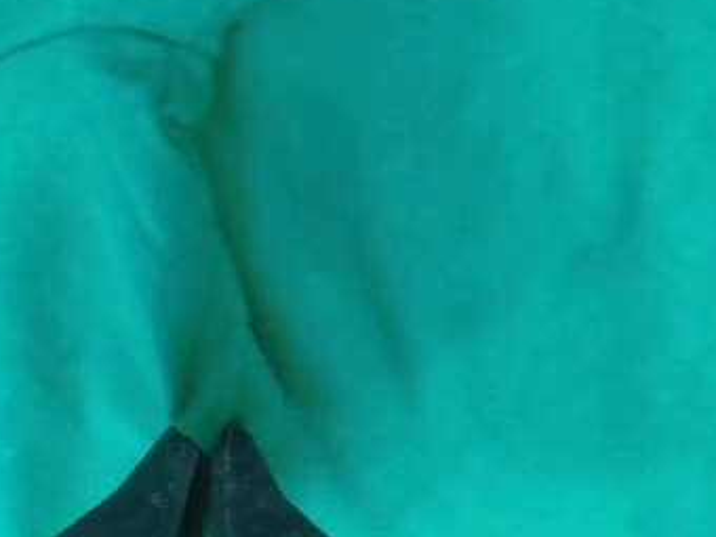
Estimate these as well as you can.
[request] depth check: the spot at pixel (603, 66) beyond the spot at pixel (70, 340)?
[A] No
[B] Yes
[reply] A
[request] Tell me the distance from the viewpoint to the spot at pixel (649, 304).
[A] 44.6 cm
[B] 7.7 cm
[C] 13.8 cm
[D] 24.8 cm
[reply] C
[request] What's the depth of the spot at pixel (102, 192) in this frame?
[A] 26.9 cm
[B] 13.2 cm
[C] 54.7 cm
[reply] B
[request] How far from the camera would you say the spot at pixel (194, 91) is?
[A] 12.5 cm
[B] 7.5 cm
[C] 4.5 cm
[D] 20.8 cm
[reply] A
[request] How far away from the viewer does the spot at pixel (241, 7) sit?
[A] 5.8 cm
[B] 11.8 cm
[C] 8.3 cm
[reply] B
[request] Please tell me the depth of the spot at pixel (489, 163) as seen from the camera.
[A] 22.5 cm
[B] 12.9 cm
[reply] B
